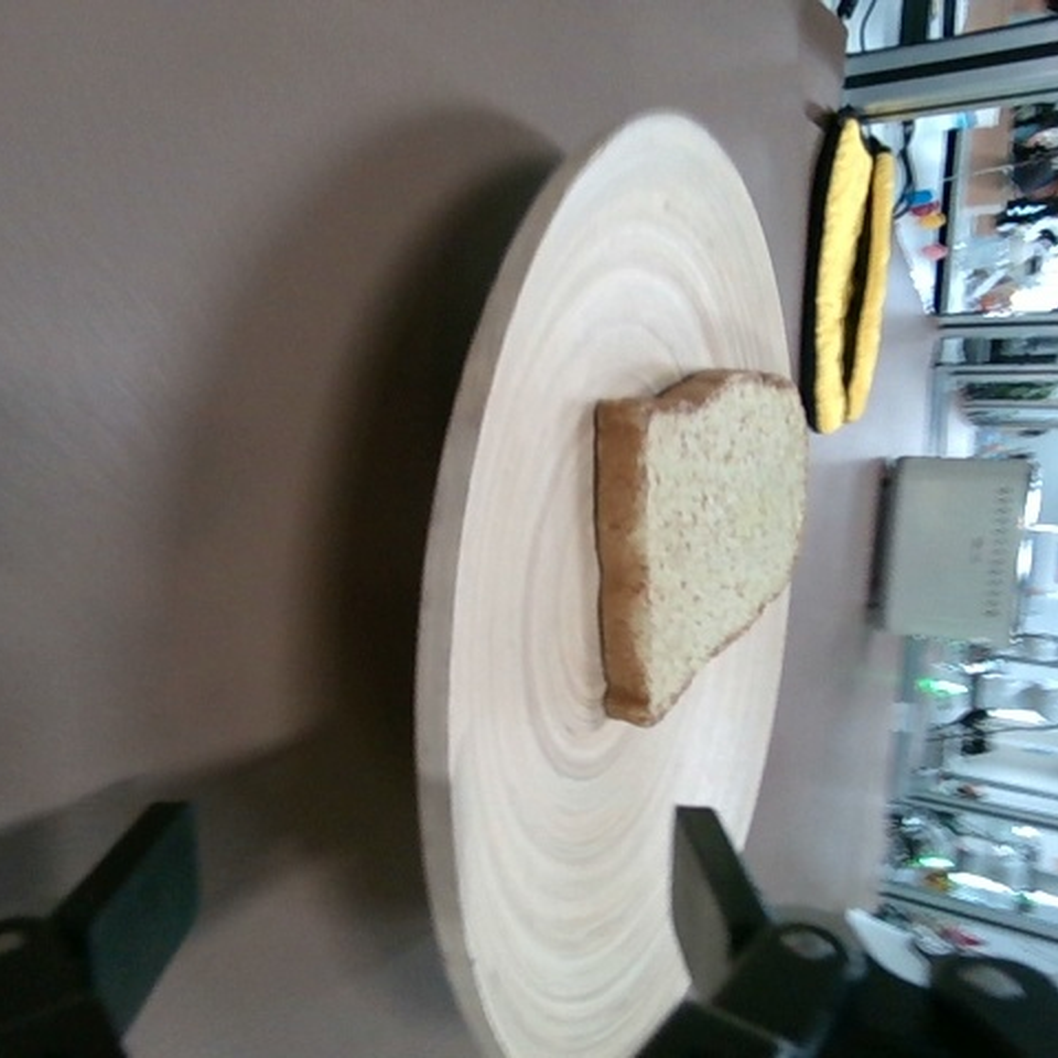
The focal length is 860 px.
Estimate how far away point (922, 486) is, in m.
1.146
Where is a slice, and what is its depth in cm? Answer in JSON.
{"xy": [697, 463], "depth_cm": 31.1}
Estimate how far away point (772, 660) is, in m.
0.426
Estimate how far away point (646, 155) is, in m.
0.241
